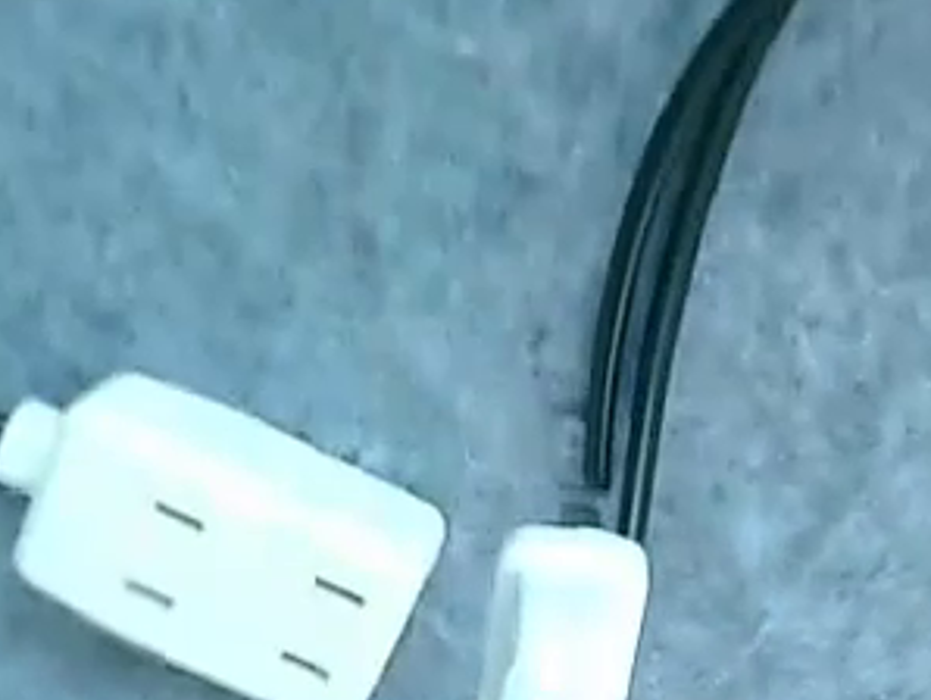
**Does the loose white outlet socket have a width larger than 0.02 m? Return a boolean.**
True

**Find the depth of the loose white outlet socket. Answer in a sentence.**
The depth of the loose white outlet socket is 0.183 m.

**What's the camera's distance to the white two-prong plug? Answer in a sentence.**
The distance between the lens and the white two-prong plug is 0.138 m.

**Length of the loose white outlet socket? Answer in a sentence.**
Measured end to end, the loose white outlet socket is approximately 0.058 m.

